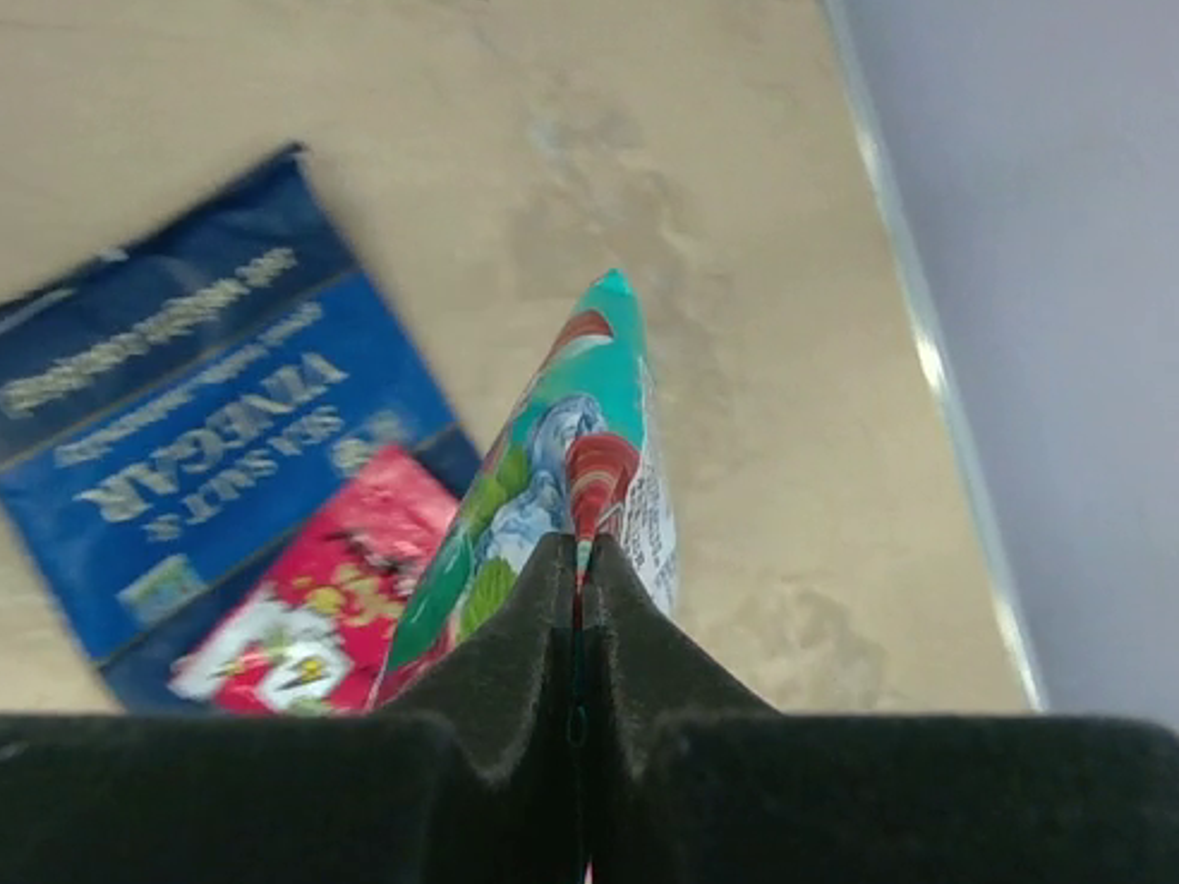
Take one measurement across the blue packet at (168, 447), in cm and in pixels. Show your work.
Real size ≈ 13.7 cm
Edges: (30, 552), (376, 290)
Size in pixels = √((376 - 30)² + (552 - 290)²) = 434 px
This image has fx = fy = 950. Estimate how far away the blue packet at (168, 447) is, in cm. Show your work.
Depth = focal length × real size / size in pixels = 950 × 13.7 / 434 = 30.0 cm
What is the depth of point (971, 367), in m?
0.467
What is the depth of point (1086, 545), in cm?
44.1
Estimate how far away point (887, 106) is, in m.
0.464
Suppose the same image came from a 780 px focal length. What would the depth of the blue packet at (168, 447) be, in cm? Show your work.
Depth = focal length × real size / size in pixels = 780 × 13.7 / 434 = 24.6 cm
